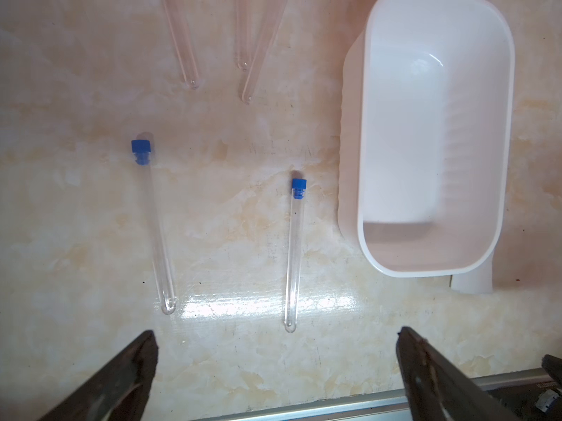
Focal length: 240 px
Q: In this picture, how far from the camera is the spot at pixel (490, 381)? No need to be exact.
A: Estimated at 0.35 m.
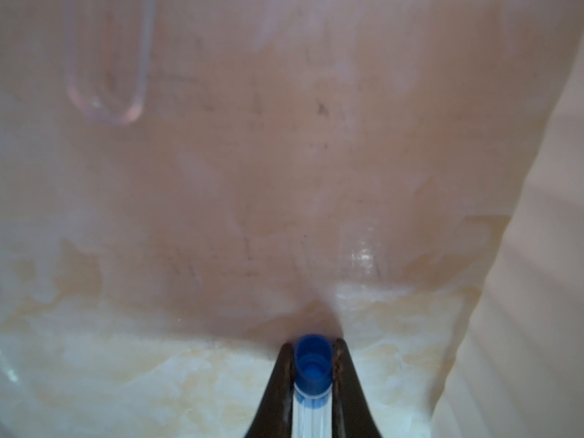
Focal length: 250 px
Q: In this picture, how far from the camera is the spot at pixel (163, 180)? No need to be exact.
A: Estimated at 0.07 m.
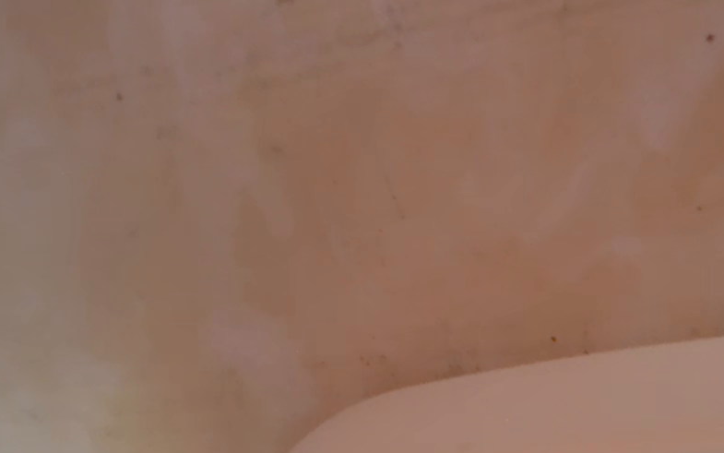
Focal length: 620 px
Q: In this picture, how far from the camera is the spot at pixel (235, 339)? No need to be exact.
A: Estimated at 0.12 m.
